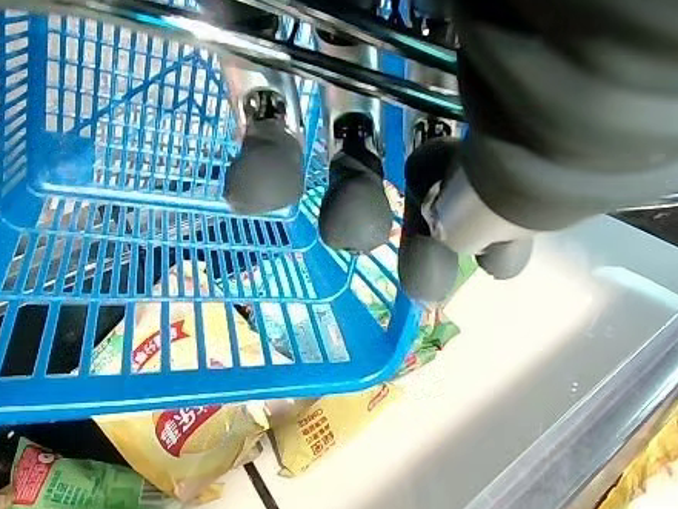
closest to cam between the surface at (80, 179) and the surface at (240, 160)?
surface at (240, 160)
Report the depth difference of the surface at (272, 133) with respect to the surface at (488, 117). Answer in inches. Leave out the unit.
1.7
Compared to the surface at (132, 296), how much farther from the lens is the surface at (86, 151), in inches? Leave out the unit.
3.2
Give me the range from the camera to the surface at (2, 16). Answer in inches. Leave out the unit.
9.7
